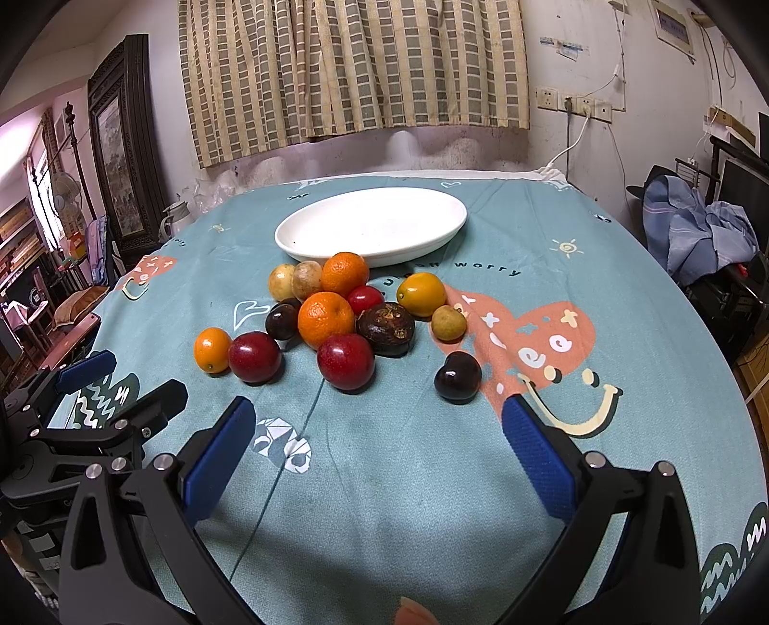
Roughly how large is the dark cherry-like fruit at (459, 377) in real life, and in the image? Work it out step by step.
True size ≈ 3.3 cm
Endpoints: (446, 400), (473, 356)
Size in pixels = √((473 - 446)² + (400 - 356)²) = 52 px
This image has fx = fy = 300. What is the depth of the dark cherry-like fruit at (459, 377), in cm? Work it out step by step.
Distance from the camera = focal length · true size / size in pixels = 300 · 3.3 / 52 = 19.0 cm
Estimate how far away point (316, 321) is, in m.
0.213
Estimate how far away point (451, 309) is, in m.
0.224
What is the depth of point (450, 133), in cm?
96.4
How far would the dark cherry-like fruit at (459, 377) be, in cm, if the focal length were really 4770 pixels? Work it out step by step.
Distance from the camera = focal length · true size / size in pixels = 4770 · 3.3 / 52 = 302.7 cm
